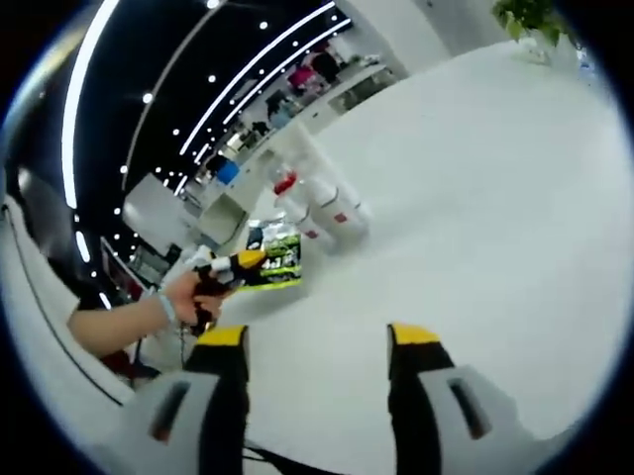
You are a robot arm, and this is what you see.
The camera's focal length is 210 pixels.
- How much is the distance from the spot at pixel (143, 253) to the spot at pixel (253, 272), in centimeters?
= 499
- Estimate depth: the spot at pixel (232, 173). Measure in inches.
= 111
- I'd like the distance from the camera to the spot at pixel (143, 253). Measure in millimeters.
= 3451
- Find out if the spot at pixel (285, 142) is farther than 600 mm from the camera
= No.
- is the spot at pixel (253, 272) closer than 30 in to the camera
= Yes.
